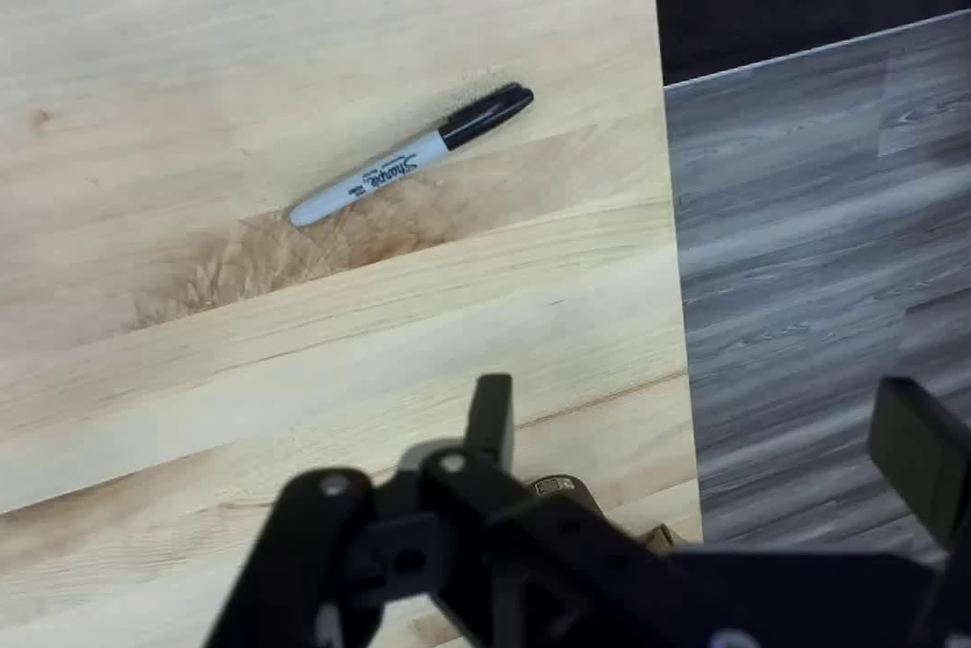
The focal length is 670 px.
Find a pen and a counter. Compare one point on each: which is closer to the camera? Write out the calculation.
Pen: at (409, 155), depth ≈ 33.3 cm
Counter: at (164, 438), depth ≈ 38.7 cm
Comparison: 33.3 < 38.7
Answer: pen
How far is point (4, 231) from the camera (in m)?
0.311
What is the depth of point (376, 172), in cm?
33.4
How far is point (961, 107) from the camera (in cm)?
152.1
